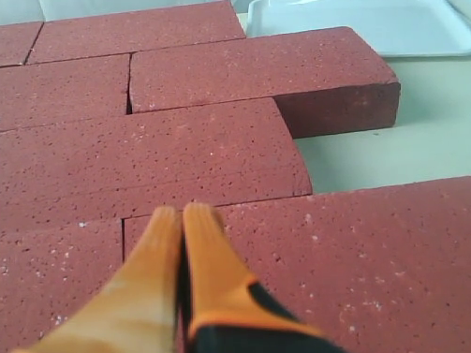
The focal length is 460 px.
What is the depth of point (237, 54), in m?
0.461
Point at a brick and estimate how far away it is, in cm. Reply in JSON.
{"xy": [331, 85], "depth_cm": 39.9}
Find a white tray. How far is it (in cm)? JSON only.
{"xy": [401, 23], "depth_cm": 59.7}
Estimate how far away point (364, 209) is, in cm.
28.1
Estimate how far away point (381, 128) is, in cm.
42.3
